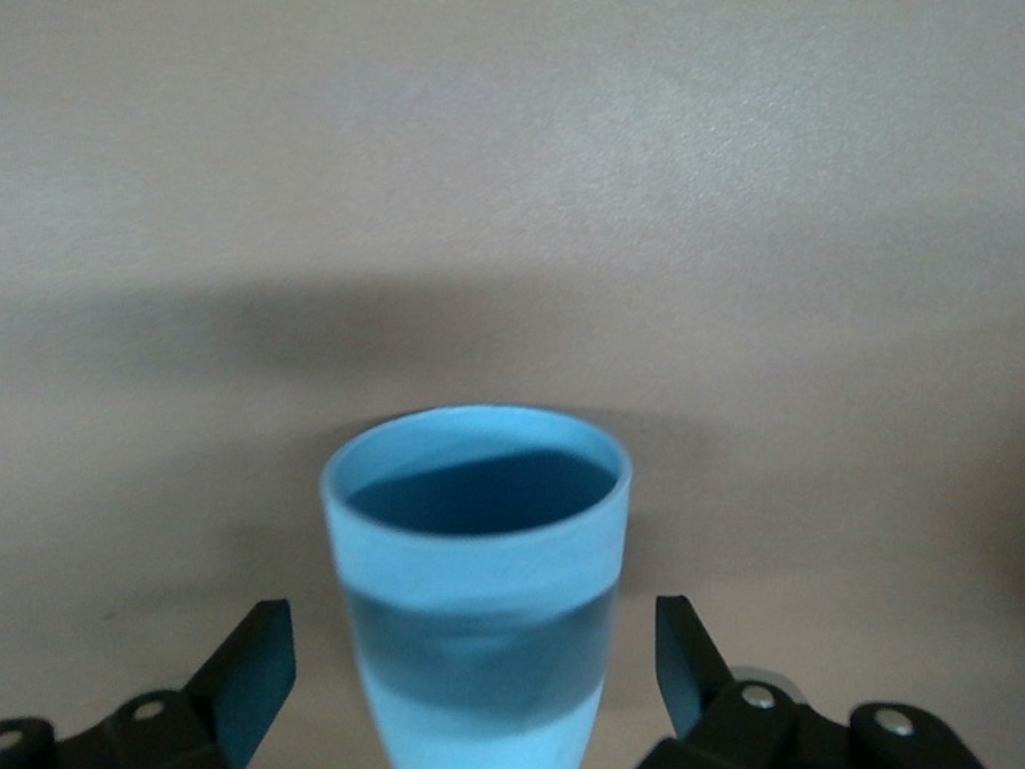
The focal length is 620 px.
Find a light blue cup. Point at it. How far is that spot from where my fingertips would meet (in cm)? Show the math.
Where the fingertips would meet: at (475, 612), depth ≈ 16.4 cm
Light blue cup: at (478, 516), depth ≈ 20.5 cm
Forward = object depth − fingertip depth = 20.5 − 16.4 = 4.1 cm
Right of the fingertips ≈ -0.2 cm
Down from the fingertips ≈ -1.7 cm
Straight-line distance = √(forward² + right² + down²) = √(4.1² + (-0.2)² + (-1.7)²) = 4.4 cm
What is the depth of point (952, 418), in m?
0.198
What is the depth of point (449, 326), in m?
0.186
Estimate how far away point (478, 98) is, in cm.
17.1
